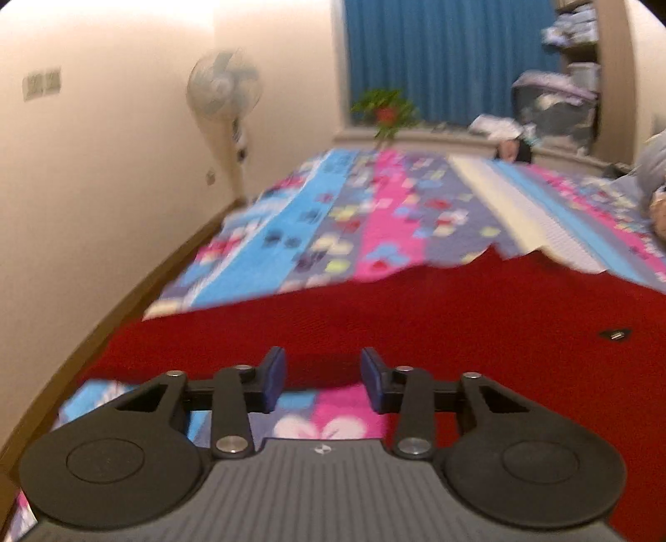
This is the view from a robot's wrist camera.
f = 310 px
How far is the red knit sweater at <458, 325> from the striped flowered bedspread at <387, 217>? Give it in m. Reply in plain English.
Best guess: 0.38 meters.
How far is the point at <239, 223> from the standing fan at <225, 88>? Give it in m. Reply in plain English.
Best guess: 1.21 meters.
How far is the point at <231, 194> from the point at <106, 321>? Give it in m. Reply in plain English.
Best guess: 1.24 meters.
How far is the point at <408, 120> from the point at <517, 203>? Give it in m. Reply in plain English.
Best guess: 1.43 meters.
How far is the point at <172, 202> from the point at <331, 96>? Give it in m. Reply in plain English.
Best guess: 1.11 meters.
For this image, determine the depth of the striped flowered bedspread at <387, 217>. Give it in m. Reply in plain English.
Roughly 0.65 meters from the viewpoint.
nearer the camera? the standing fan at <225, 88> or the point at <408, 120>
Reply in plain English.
Looks like the standing fan at <225, 88>.
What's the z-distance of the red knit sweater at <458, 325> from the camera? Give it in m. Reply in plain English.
About 0.32 meters from the camera.
